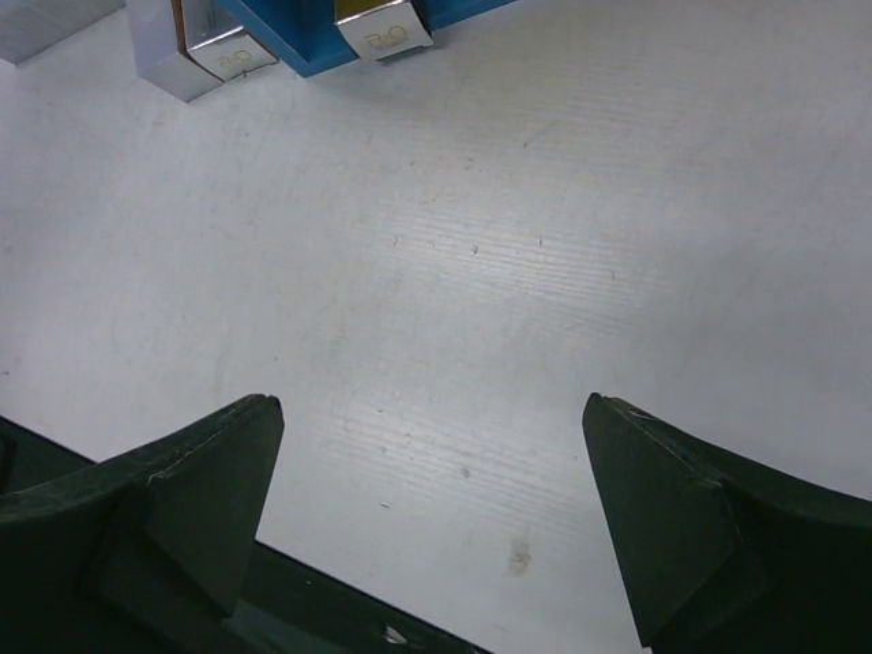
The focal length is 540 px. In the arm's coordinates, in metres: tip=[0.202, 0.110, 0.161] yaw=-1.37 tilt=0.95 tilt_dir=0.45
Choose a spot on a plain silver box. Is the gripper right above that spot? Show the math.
Plain silver box: at (165, 64)
Spot straight below the gripper: (521, 369)
Offset right in the image ≈ -0.234 m
Offset up in the image ≈ 0.201 m
Image right, in the arm's axes = (cos(yaw), sin(yaw)) = (cos(-1.37), sin(-1.37)) = (0.199, -0.980)
Image up, in the arm's axes = (-sin(yaw), cos(yaw)) = (0.980, 0.199)
Move = offset right * image right + offset up * image up = -0.234 * (0.199, -0.980) + 0.201 * (0.980, 0.199) = (0.150, 0.269) m
Target = tip + move = (0.202, 0.110) + (0.150, 0.269) = (0.352, 0.379) m
Distance to move = sqrt(0.150^2 + 0.269^2) = 0.308 m
Lined up (within 0.02 m)? 0.308 >= 0.02, so no
